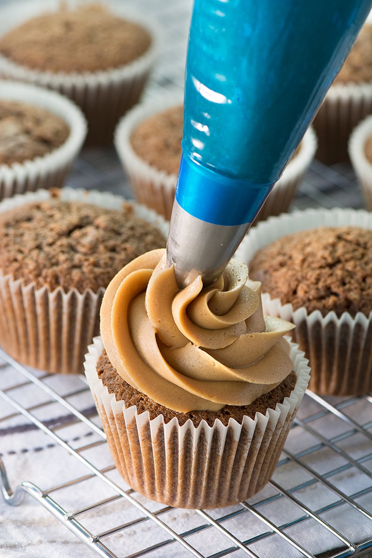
Next, the distance between the frosting swirl at [193, 335] and the white paper liner at [195, 448]. Give it in metres. Format: JSON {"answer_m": 0.035}
Please work out how wide the cupcake at [192, 383] is. Give it in metres. Format: JSON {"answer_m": 0.077}
Is the frosting swirl at [193, 335]'s width under 0.04 meters? Format: JSON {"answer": false}
Where along the depth axis is the white paper liner at [195, 448], counting from the camera (metres)? Format: JSON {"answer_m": 0.307}
How far does the camera sit from the silver nozzle at [200, 246] (metres)? Format: JSON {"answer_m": 0.271}
Determine the distance from the silver nozzle at [200, 246] to the cupcake at [192, 383]. Give it in metres. Format: JSON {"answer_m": 0.048}
